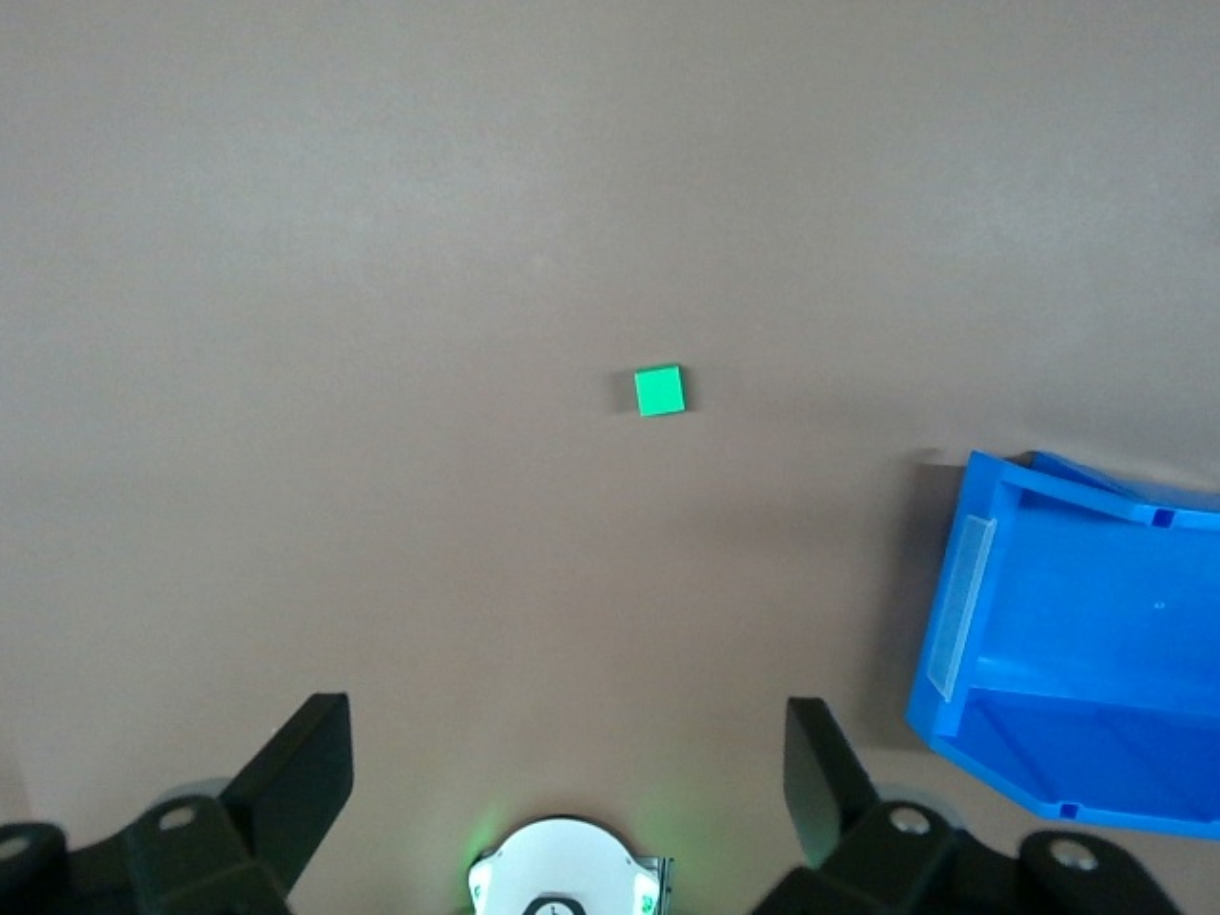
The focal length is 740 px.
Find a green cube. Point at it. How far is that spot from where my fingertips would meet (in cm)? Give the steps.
Where the fingertips would meet: at (569, 745), depth ≈ 16.4 cm
Green cube: at (658, 386), depth ≈ 57.9 cm
Ahead = object depth - fingertip depth = 57.9 - 16.4 = 41.5 cm
Right of the fingertips ≈ 4.4 cm
Down from the fingertips ≈ -12.5 cm
Total distance = √(ahead² + right² + down²) = √(41.5² + 4.4² + (-12.5)²) = 43.6 cm
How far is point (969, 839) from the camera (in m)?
0.108
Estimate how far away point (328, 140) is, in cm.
57.4
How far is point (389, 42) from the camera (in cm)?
55.7
